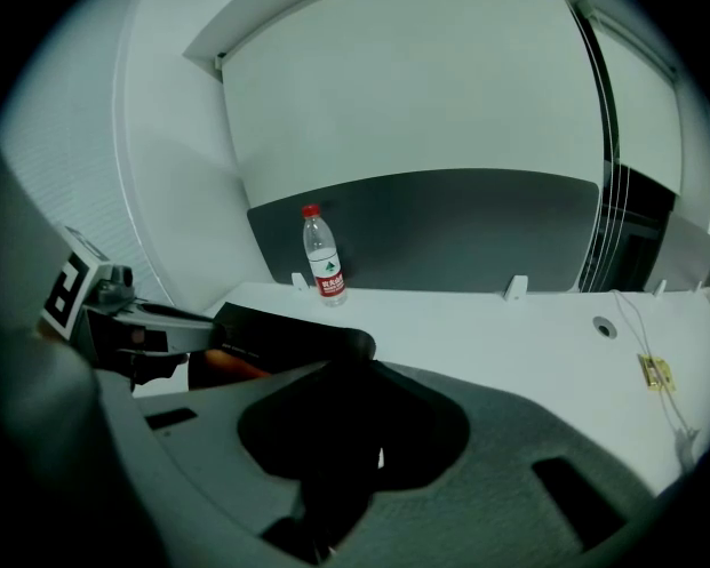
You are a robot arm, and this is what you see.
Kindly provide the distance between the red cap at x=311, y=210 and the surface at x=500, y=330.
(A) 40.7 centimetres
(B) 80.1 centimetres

A

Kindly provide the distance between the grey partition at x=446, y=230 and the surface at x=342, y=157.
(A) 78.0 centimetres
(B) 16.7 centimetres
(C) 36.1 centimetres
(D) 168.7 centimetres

C

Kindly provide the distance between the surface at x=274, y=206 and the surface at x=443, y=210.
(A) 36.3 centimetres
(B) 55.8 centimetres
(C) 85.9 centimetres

A

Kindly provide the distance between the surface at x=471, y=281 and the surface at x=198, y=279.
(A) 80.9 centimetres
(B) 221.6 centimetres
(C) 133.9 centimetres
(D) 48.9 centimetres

A

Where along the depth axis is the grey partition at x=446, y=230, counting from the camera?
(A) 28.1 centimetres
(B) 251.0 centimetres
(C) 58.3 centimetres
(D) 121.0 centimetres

A

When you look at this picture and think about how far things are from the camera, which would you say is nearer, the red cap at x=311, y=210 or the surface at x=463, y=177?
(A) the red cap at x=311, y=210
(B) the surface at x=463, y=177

B

